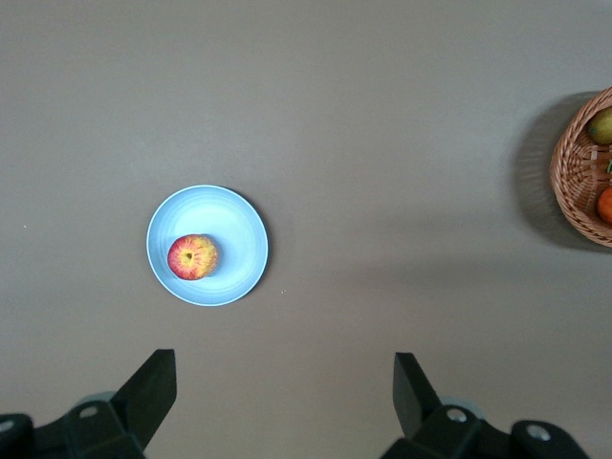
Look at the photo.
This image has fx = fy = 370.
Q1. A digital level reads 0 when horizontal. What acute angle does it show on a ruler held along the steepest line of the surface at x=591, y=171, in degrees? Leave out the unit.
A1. 3

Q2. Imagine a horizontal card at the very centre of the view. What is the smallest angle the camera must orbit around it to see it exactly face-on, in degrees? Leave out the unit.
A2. 7

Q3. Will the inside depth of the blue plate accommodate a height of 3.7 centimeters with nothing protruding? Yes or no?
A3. No.

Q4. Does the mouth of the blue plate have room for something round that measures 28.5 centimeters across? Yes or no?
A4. No.

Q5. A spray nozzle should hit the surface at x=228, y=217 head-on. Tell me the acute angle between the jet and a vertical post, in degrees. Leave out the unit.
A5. 4

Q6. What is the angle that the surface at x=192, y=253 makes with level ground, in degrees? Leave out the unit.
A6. 8

